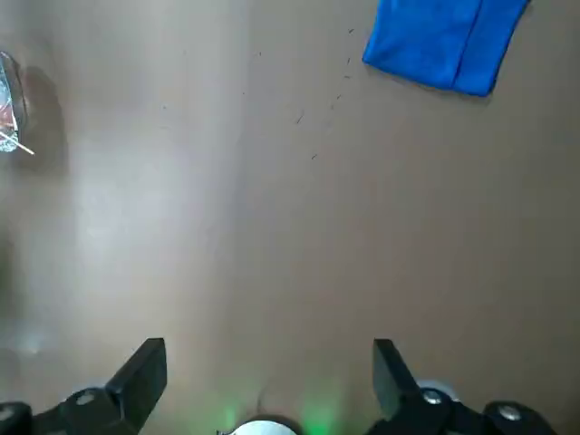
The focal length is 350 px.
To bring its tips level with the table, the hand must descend 38 cm.
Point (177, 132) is 0 cm above the table.
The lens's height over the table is 51 cm.
